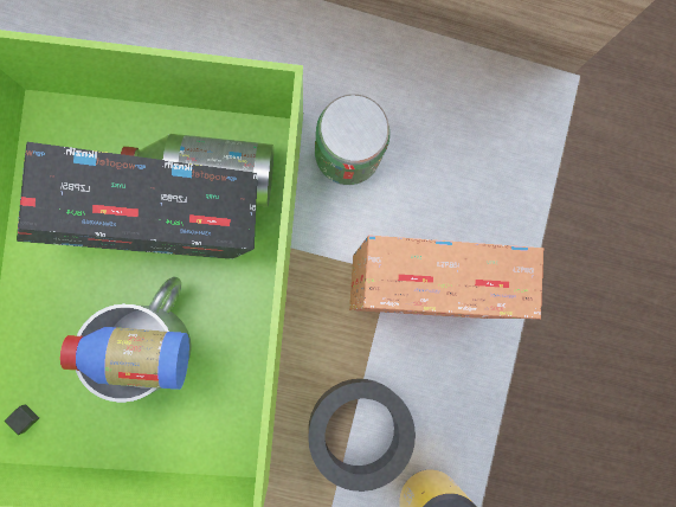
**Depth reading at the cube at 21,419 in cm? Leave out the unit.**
80

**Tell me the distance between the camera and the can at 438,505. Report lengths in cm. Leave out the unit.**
71

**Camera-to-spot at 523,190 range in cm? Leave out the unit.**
86

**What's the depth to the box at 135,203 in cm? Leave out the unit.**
67

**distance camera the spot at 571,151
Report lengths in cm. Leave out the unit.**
181

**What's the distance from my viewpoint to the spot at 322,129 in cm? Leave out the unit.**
74

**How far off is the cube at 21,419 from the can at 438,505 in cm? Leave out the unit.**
42

